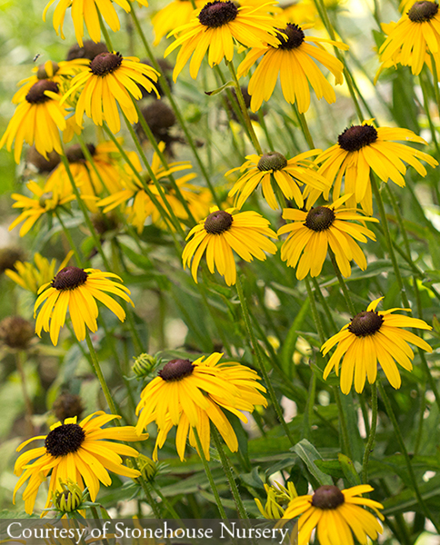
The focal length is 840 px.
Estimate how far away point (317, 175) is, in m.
0.420
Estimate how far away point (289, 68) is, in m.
0.437
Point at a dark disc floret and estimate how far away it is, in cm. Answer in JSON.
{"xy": [357, 137], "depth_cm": 43.0}
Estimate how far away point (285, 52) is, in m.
0.442
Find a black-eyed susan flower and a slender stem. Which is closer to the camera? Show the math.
Black-eyed susan flower: pixel (75, 457), depth ≈ 39.7 cm
Slender stem: pixel (261, 360), depth ≈ 44.2 cm
Depths: 39.7 < 44.2
Closer: black-eyed susan flower
